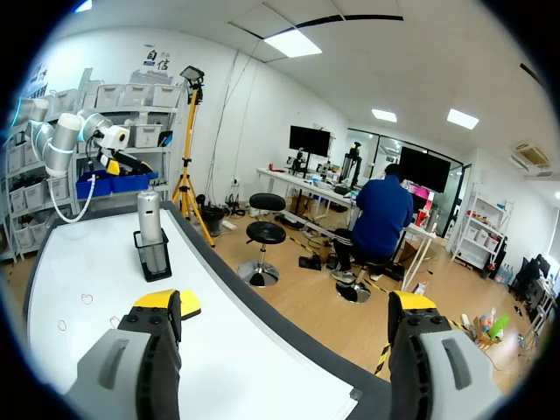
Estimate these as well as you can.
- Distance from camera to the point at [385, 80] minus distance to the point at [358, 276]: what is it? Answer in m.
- 0.49 metres
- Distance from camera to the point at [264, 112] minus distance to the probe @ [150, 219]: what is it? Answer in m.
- 2.66 metres
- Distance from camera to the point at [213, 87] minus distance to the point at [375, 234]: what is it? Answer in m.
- 0.83 metres
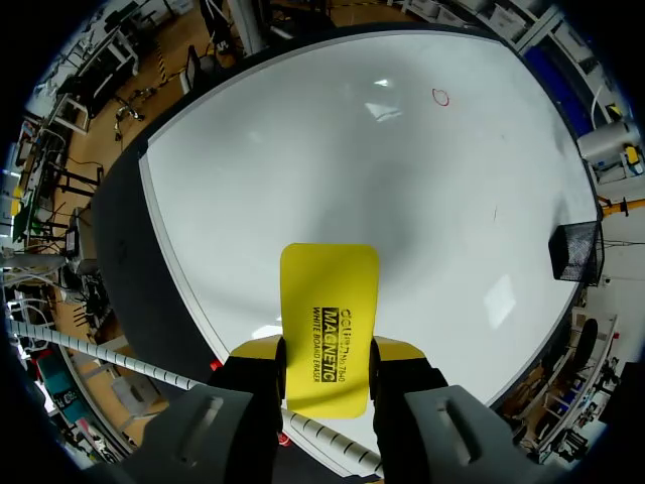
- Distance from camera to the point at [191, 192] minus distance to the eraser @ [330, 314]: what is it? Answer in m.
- 0.09 metres
